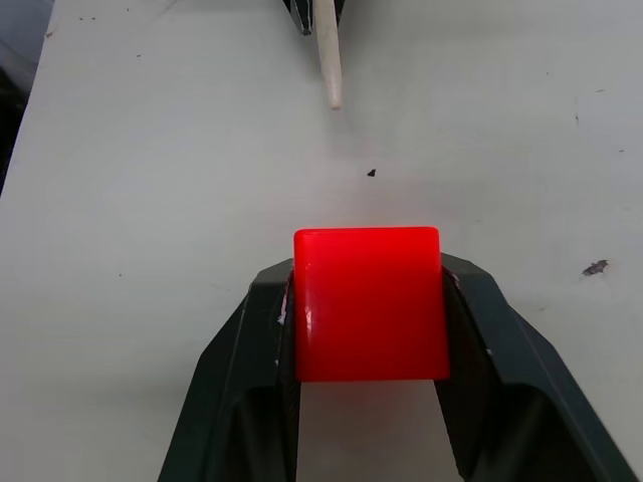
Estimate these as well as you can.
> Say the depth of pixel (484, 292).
Depth: 7.2 cm.
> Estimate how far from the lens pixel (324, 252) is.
7.9 cm, roughly.
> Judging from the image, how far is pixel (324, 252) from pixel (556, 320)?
approx 6.1 cm
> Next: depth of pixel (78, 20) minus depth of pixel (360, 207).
2.5 cm farther.
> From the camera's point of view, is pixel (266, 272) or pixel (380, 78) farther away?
Pixel (380, 78) is more distant.
